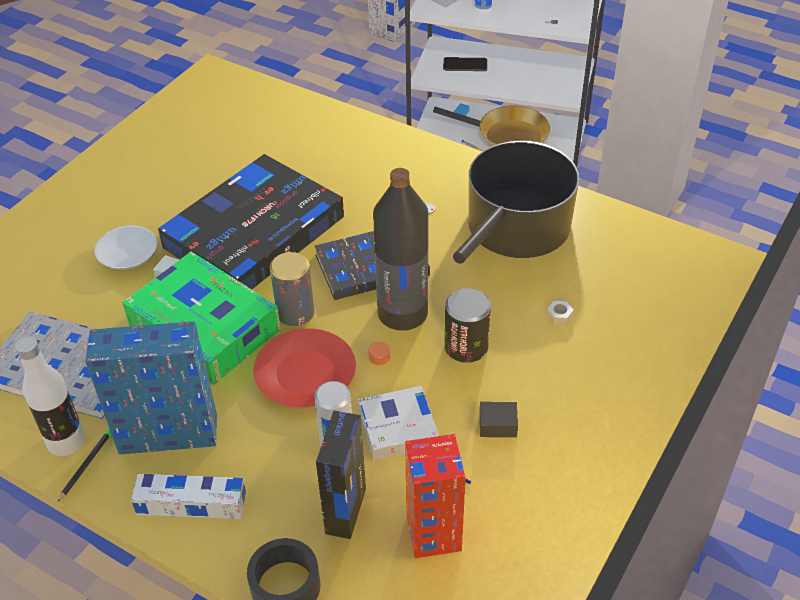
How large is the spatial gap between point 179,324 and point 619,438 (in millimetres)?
697

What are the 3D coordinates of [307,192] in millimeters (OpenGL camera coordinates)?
(-174, 202, -1991)

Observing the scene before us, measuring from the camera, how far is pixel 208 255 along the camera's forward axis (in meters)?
1.88

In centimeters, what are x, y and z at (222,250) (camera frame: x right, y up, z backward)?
(-31.6, 8.8, -188.6)

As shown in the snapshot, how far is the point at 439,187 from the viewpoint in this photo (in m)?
2.07

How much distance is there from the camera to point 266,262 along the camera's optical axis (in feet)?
6.18

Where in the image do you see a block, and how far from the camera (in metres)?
(498, 419), 1.646 metres

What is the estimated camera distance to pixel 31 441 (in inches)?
65.69

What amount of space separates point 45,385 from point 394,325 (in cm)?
58.0

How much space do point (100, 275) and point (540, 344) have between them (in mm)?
801

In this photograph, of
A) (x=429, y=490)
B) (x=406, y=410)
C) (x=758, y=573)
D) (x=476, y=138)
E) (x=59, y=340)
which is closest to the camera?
(x=429, y=490)

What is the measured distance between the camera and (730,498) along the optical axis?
2.65 meters

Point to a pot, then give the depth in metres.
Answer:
[519,189], 2.060 metres

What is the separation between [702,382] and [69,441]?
97.5cm

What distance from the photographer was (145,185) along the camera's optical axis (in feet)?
6.86

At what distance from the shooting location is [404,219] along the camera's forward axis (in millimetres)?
1643

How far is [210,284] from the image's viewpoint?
71.45 inches

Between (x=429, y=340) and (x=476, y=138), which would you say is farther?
(x=476, y=138)

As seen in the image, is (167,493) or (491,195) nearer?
(167,493)
